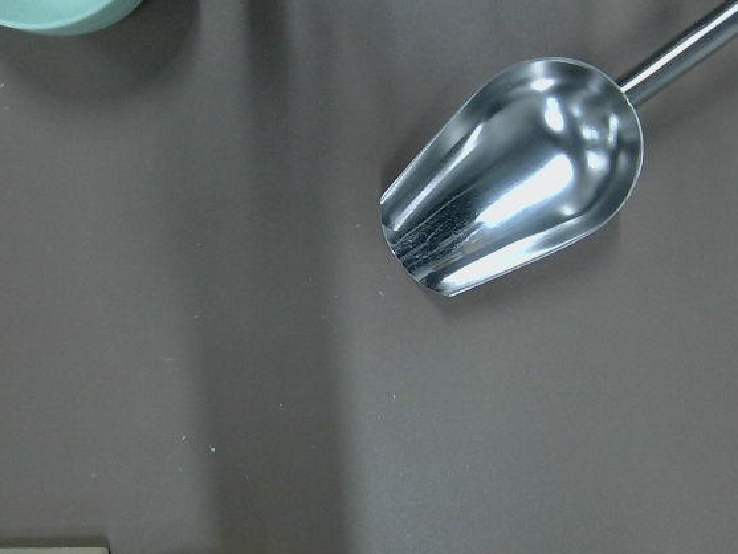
- Could you tell me how far apart pixel (505, 346) and pixel (448, 341) really are (inches)? Reply in plain English.
- Just about 1.4 inches.
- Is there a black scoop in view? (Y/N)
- N
- depth of the metal scoop at (521, 178)
(Unit: inches) Reply in plain English.
- Looks like 13.4 inches.
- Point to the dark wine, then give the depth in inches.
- I can't tell, because I don't see any dark wine.
